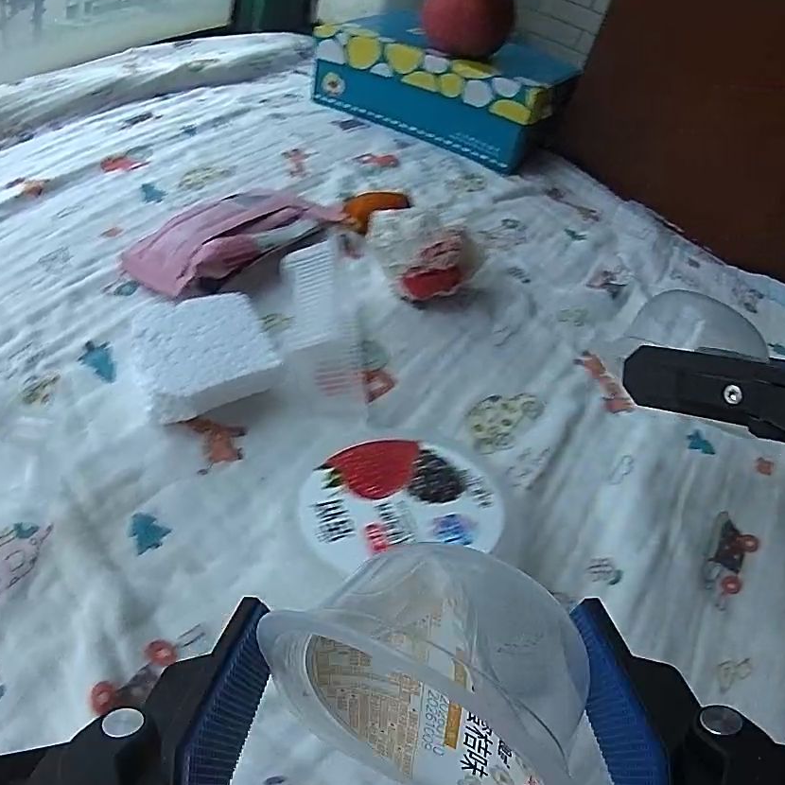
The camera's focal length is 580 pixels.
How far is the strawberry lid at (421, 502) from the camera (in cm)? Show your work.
Physical size ~ 7.9 cm
Opposite edges: (297, 510), (510, 497)
Apparent size = sqrt((510 - 297)**2 + (510 - 497)**2) = 213 px
Distance = focal length * physical size / apparent size = 580 * 7.9 / 213 = 21.5 cm
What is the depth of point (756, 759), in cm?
6.4
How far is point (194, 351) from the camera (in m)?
0.238
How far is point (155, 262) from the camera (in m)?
0.285
